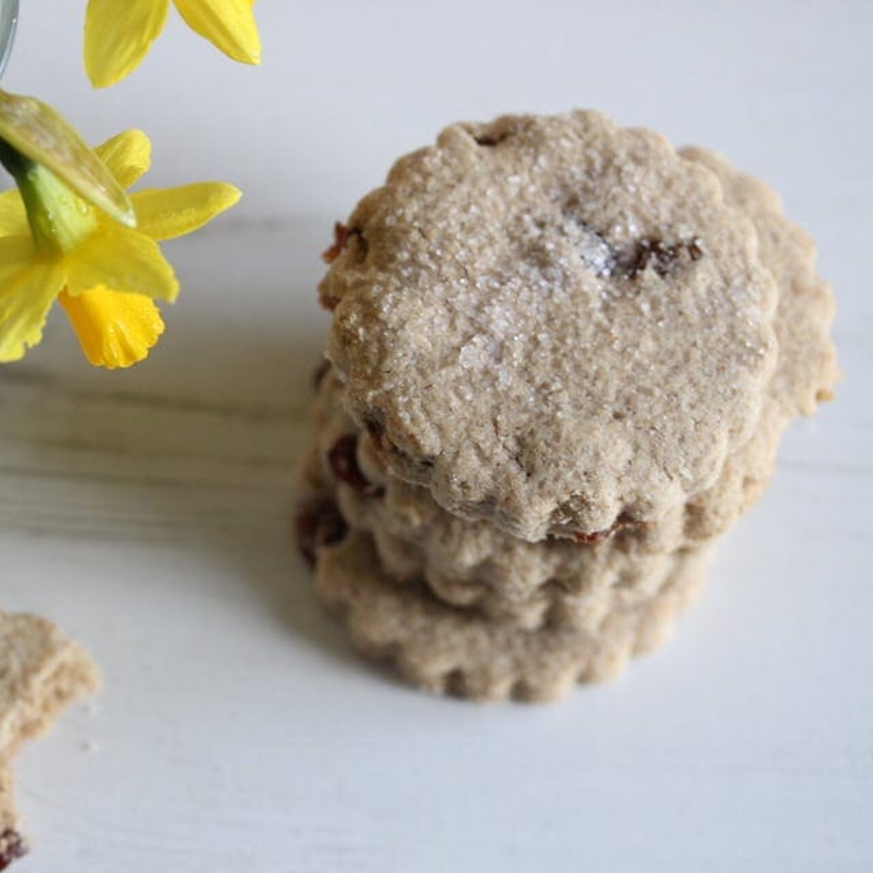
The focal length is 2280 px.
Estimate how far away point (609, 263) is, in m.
0.333
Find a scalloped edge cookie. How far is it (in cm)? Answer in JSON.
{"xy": [553, 325], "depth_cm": 32.5}
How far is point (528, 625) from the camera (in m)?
0.360
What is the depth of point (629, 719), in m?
0.368
